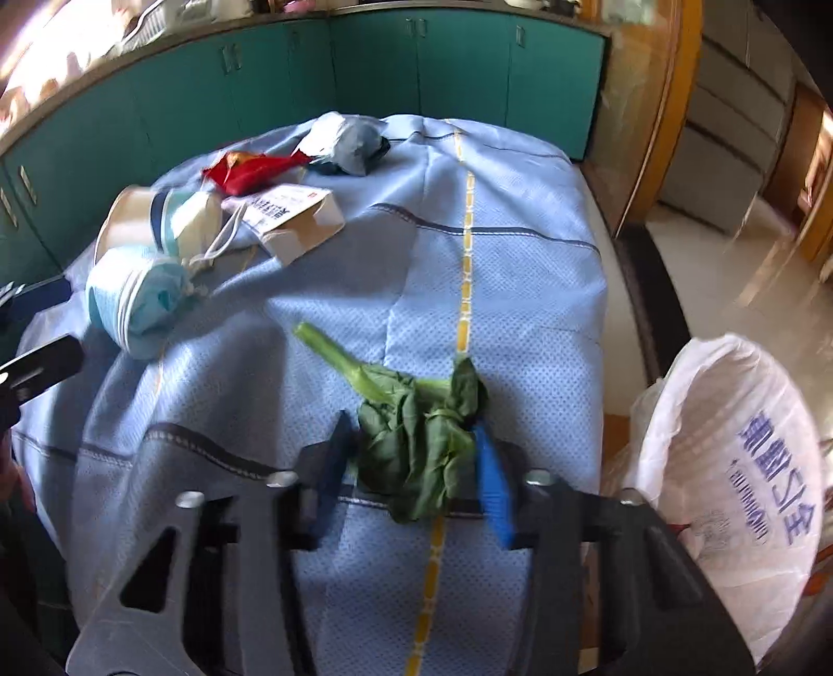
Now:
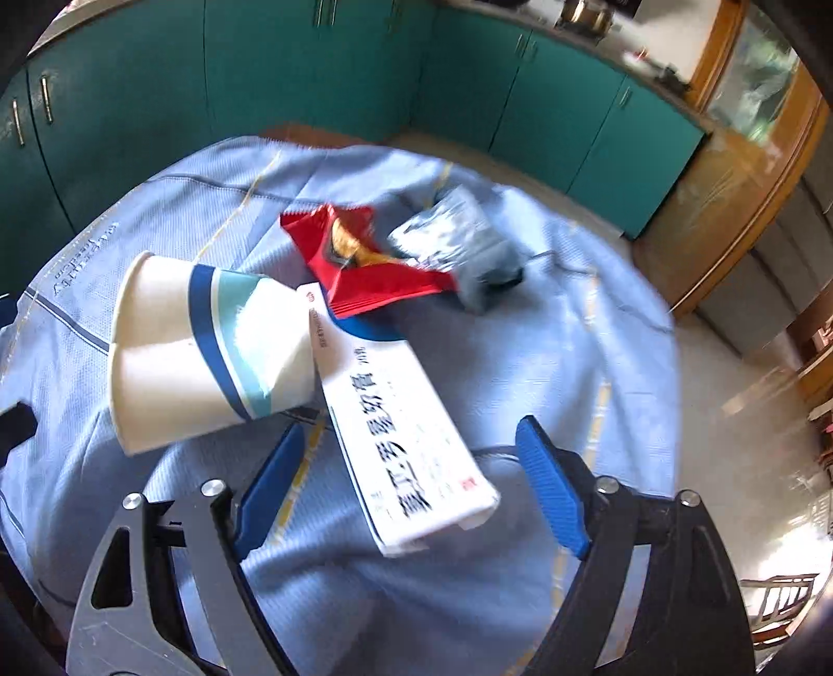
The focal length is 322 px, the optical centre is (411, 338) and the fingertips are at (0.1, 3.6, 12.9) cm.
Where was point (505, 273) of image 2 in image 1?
[372, 144]
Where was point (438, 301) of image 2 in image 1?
[331, 177]
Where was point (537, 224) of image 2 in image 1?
[409, 121]
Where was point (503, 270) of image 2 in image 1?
[369, 142]
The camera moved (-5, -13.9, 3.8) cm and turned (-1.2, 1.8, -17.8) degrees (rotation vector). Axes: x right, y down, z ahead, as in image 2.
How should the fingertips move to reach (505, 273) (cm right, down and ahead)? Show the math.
In image 1: (372, 144)
Lens distortion: too large to triangulate
Depth ~ 20.6 cm
Right of the camera ~ 6.3 cm
Down from the camera ~ -4.4 cm
Offset = (right, down, depth) - fingertips = (6.3, -4.4, 20.6) - (0.1, 3.6, 12.9) = (6.2, -8.0, 7.7) cm
Between the fingers? no
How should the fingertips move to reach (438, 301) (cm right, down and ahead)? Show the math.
In image 1: (331, 177)
Lens distortion: too large to triangulate
Depth ~ 20.3 cm
Right of the camera = (x - centre x) * depth / focal length = (438 - 411) * 20.3 / 322 = 1.7 cm
Down from the camera = (y - centre y) * depth / focal length = (301 - 338) * 20.3 / 322 = -2.3 cm
Offset = (right, down, depth) - fingertips = (1.7, -2.3, 20.3) - (0.1, 3.6, 12.9) = (1.6, -5.9, 7.4) cm
Between the fingers? no
